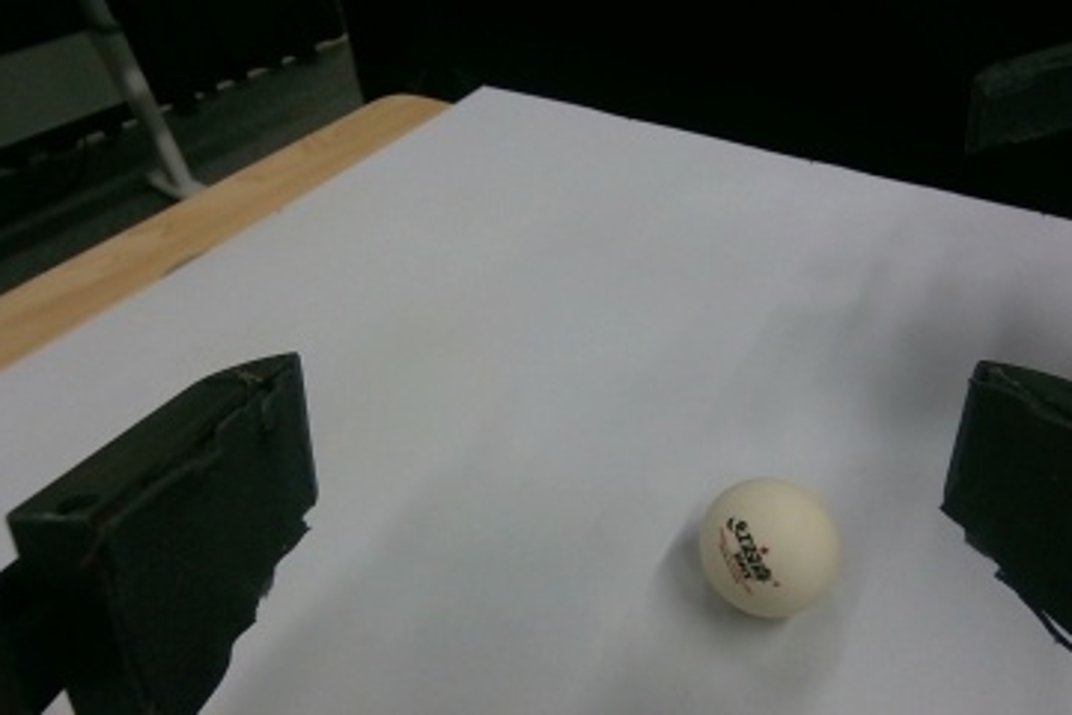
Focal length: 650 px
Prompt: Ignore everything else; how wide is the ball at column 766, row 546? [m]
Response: 0.038 meters

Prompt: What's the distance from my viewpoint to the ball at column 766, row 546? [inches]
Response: 6.9 inches

